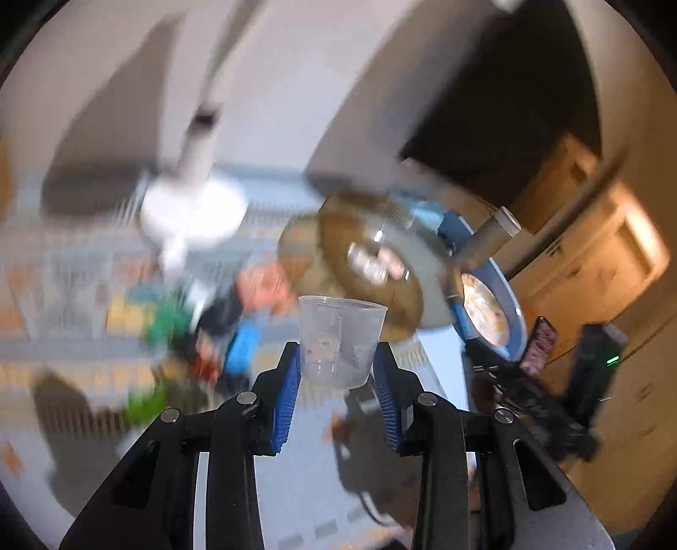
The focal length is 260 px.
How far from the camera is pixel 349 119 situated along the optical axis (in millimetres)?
389

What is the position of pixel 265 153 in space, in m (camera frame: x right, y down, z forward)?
(-0.119, -0.221, 0.396)

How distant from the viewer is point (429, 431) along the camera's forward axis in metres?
0.06

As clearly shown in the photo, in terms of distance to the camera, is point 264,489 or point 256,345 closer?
point 264,489

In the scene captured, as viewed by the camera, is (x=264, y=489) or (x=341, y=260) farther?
(x=341, y=260)

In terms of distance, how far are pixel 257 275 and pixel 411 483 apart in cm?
32.0

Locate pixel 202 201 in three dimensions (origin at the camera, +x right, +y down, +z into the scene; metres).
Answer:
(-0.186, -0.115, 0.320)

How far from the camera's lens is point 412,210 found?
0.54 metres

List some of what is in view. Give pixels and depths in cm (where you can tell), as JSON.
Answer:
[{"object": "blue-rimmed plate", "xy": [487, 309], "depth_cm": 54.0}, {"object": "clear plastic measuring cup", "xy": [341, 339]}]

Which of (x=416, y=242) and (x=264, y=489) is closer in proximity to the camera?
(x=264, y=489)

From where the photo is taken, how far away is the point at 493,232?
0.48 m

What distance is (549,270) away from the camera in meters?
1.51

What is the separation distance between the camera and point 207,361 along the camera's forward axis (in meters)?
0.20

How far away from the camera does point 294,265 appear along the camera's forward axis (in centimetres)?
35.7

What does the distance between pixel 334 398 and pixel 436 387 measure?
17.3cm

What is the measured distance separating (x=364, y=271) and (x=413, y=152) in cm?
21.2

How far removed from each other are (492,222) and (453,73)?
1.059ft

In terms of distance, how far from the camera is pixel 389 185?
56.5cm
